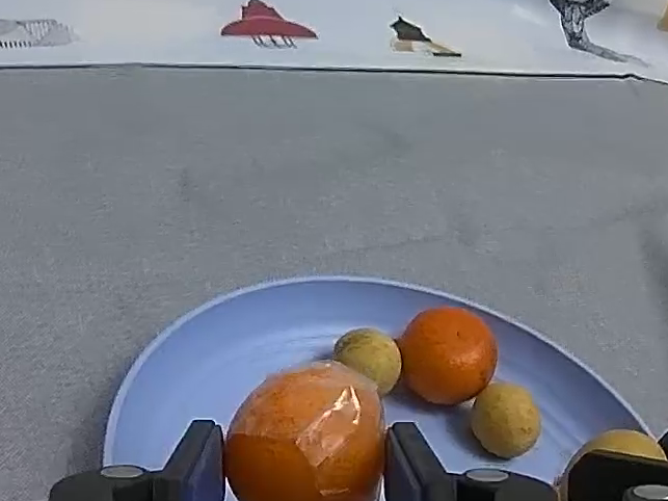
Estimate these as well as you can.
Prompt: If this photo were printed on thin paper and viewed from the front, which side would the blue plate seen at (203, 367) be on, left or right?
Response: Left

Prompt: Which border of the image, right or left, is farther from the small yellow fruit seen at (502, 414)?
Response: Left

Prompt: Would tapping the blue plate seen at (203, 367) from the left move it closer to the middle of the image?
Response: Yes

